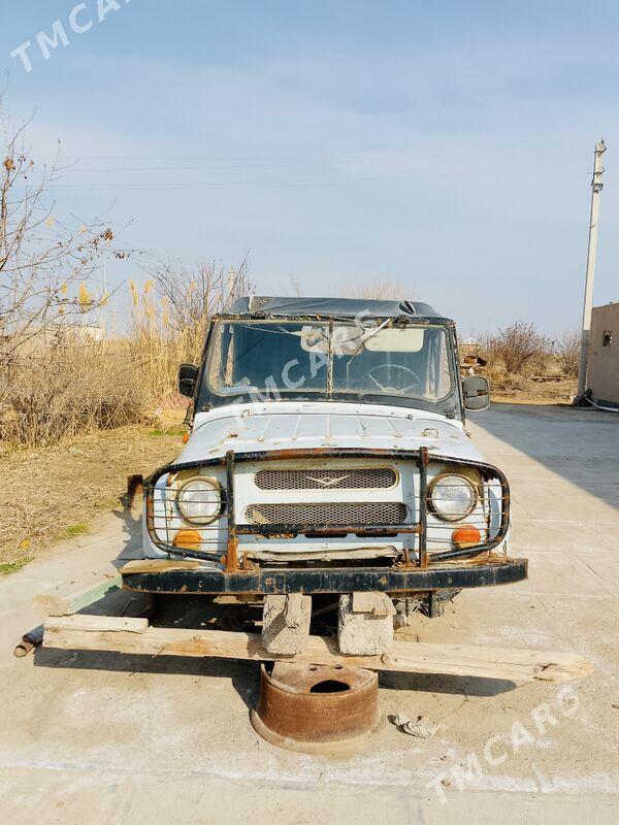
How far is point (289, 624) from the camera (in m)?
2.96
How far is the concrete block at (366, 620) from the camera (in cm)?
298.0
